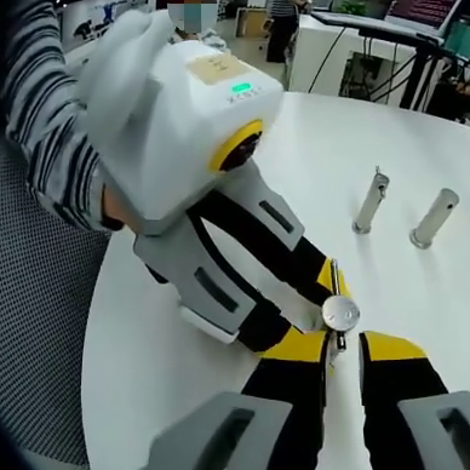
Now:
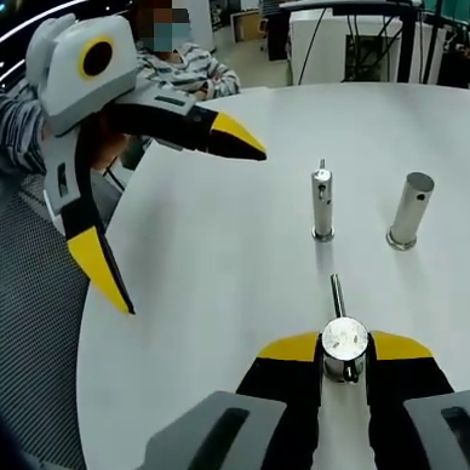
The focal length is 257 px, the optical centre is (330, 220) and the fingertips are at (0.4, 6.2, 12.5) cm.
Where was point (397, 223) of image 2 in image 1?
[422, 225]
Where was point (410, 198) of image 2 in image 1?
[440, 206]
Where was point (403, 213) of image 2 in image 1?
[430, 218]
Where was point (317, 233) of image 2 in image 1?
[358, 225]
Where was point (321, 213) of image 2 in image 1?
[370, 209]
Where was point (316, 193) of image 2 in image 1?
[375, 191]
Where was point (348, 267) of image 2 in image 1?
[382, 256]
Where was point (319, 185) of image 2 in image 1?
[379, 186]
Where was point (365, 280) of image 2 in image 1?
[395, 269]
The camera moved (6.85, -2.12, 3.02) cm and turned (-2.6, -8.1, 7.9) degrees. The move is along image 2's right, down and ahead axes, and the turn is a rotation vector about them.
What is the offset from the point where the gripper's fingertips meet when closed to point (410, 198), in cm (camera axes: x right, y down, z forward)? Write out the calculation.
Same point in image 1: (440, 206)
Lens distortion: too large to triangulate
Depth by eye ~ 16.4 cm
Right of the camera = (x - centre x) * depth / focal length = (410 - 330) * 16.4 / 257 = 5.1 cm
Down from the camera = (y - centre y) * depth / focal length = (198 - 220) * 16.4 / 257 = -1.4 cm
Offset = (right, down, depth) - fingertips = (5.1, -1.4, 16.4) - (0.4, 6.2, 12.5) = (4.7, -7.6, 3.9) cm
Is that point where the fingertips would close? no
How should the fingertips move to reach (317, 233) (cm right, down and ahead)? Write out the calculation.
Same point in image 1: (358, 225)
Lens distortion: small
With the camera's turn undone = (358, 225) rotated by (2.6, 8.1, -7.9) degrees = (395, 207)
Disparity in x = 395 - 317 = 78 px
Pixels from centre = 395 - 330 = 65 px
Depth = (focal length * move right - pixels from centre * move ahead) / disparity = (257 * 6.85 - 65 * 3.02) / 78 = (1760.45 - 196.3) / 78 = 1564.15 / 78 = 20.1 cm
Right of the camera = (x - centre x) * depth / focal length = (317 - 330) * 20.1 / 257 = -1.0 cm
Down from the camera = (y - centre y) * depth / focal length = (233 - 220) * 20.1 / 257 = 1.0 cm
Offset = (right, down, depth) - fingertips = (-1.0, 1.0, 20.1) - (0.4, 6.2, 12.5) = (-1.4, -5.2, 7.6) cm
Is that point where the fingertips would close? no
